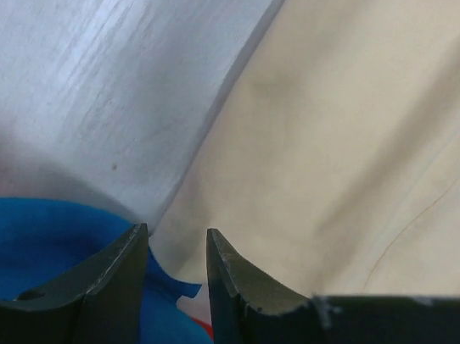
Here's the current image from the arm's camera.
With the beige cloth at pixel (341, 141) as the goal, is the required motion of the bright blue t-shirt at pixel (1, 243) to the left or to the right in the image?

right

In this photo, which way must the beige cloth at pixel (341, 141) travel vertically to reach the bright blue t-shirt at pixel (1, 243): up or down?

down

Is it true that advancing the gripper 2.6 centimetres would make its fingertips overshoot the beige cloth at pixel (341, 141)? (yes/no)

No

